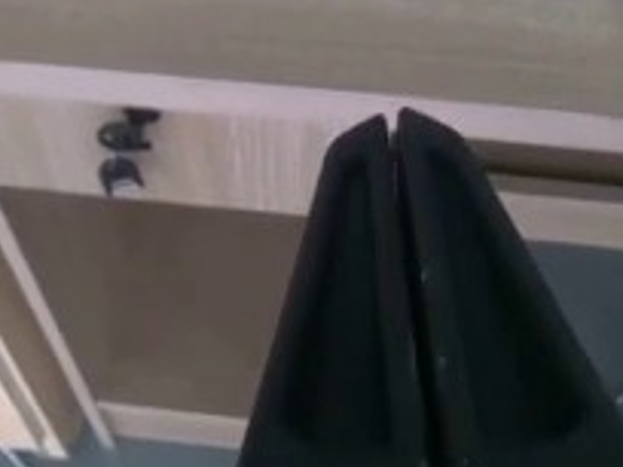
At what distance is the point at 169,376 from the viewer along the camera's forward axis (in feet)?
3.587

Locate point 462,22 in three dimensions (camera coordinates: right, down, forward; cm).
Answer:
(8.4, -11.7, 56.6)

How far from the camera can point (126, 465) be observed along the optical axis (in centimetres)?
117.8

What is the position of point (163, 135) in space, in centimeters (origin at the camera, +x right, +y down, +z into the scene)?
(-8.7, -5.7, 60.2)

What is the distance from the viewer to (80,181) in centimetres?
65.5

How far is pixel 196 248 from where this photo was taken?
117.6cm

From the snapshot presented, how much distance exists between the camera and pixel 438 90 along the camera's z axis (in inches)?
21.26

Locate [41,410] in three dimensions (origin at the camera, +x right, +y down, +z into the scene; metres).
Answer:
(-0.273, 0.180, 1.044)

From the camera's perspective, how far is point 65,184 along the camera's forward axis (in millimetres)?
663

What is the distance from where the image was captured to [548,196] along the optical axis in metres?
0.624

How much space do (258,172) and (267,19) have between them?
0.347ft

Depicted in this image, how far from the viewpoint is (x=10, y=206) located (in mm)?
759

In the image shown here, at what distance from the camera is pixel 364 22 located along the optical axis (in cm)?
56.4

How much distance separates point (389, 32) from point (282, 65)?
0.064 m
